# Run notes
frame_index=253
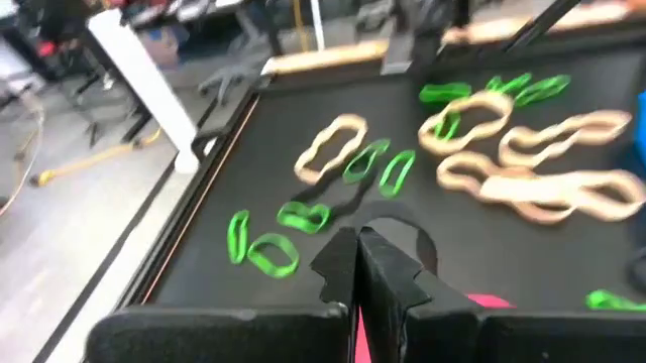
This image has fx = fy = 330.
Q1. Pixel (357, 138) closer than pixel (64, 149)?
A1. Yep

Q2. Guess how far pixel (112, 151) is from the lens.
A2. 2.593 meters

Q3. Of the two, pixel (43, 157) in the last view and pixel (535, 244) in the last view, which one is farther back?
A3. Pixel (43, 157) in the last view

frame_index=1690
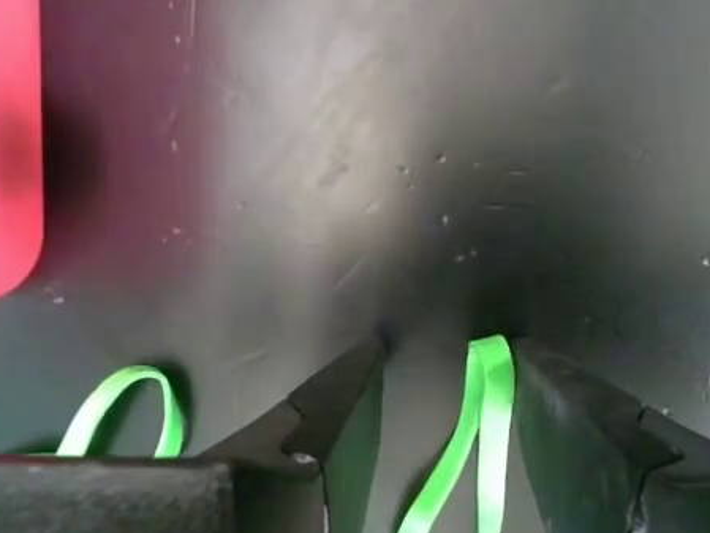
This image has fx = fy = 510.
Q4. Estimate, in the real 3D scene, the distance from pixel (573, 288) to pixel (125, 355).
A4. 0.105 meters

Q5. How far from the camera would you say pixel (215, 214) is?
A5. 0.116 meters

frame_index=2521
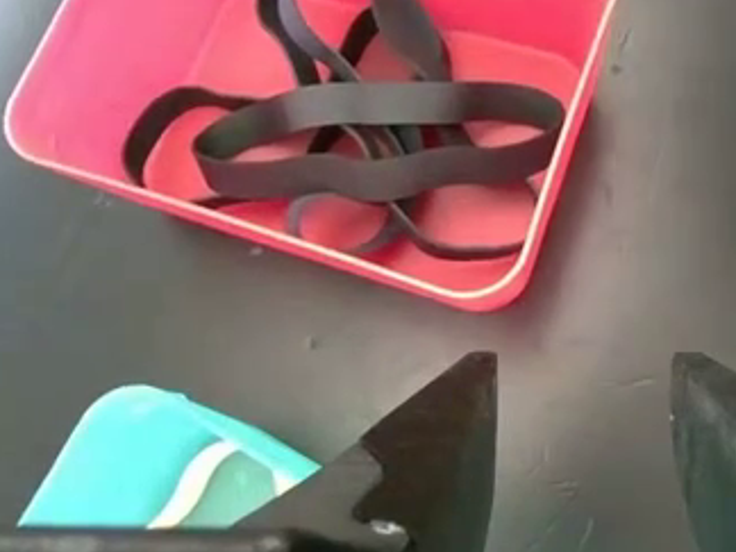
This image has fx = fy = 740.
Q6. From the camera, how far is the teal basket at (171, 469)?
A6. 0.278 meters

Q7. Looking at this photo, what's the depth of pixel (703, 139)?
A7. 0.269 meters

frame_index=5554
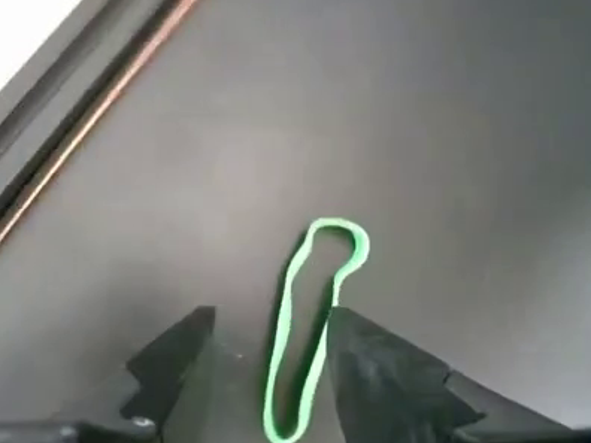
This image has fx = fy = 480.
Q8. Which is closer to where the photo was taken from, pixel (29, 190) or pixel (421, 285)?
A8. Pixel (29, 190)

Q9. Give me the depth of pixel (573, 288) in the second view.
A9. 0.105 meters

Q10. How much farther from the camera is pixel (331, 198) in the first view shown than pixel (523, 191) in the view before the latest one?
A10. 0.174 meters

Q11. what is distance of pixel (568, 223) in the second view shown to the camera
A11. 0.103 meters

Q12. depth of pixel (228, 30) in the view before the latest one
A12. 0.332 meters

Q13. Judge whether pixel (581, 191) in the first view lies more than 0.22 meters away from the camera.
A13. Yep

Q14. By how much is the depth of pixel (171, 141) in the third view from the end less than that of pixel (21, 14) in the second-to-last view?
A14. 0.256 meters

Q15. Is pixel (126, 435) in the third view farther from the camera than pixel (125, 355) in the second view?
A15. Yep

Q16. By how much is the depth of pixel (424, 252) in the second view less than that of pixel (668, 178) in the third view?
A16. 0.160 meters

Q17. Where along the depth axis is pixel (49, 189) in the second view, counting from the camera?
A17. 0.123 meters

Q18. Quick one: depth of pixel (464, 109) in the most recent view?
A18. 0.202 meters

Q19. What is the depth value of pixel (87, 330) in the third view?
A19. 0.323 meters

